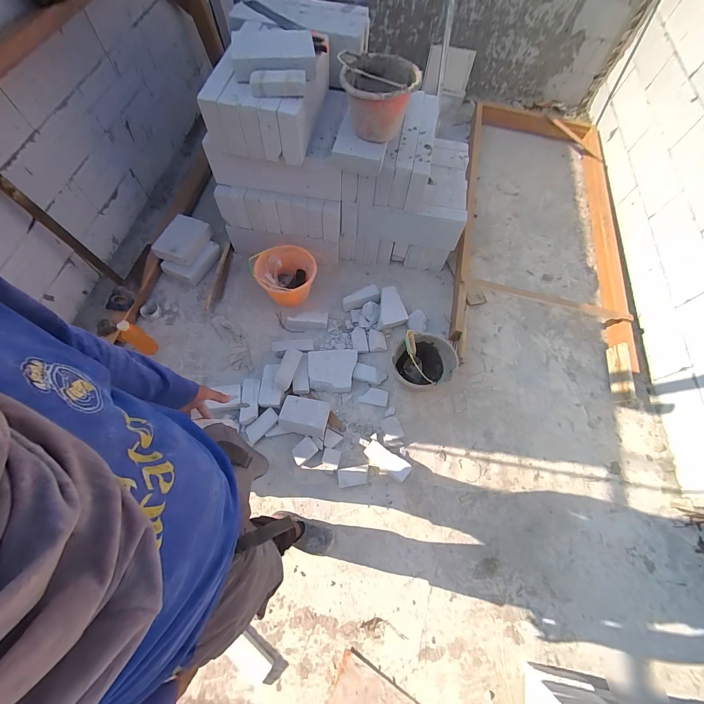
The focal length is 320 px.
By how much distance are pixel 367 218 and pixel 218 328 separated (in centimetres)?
90.4

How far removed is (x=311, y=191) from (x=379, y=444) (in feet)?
3.74

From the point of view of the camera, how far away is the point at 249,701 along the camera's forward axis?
1047 millimetres

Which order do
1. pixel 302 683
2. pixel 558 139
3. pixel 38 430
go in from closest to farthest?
pixel 38 430
pixel 302 683
pixel 558 139

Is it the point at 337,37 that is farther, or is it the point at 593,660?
the point at 337,37

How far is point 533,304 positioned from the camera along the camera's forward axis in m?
1.66

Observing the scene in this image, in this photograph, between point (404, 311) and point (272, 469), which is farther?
point (404, 311)

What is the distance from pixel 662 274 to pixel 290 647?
2.31 meters

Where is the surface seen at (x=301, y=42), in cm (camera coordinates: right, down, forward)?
(-17.7, -109.5, 113.5)

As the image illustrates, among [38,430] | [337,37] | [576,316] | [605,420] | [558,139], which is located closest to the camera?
[38,430]

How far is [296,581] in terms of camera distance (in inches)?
47.12

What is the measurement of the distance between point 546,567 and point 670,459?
0.73 meters

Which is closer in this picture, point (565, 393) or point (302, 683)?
point (302, 683)

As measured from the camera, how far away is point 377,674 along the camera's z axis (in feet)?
3.56

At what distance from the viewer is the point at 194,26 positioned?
1655mm

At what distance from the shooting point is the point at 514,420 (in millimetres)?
1482

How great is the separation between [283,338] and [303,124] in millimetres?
885

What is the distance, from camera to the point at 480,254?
1839mm

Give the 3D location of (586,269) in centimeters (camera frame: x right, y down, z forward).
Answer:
(130.8, -45.9, 179.4)

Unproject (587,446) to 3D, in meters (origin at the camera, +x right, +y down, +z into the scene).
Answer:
(1.040, 0.418, 1.418)

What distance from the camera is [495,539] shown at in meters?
1.27

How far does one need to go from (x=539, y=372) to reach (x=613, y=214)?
116.0 cm

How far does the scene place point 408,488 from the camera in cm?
134.2
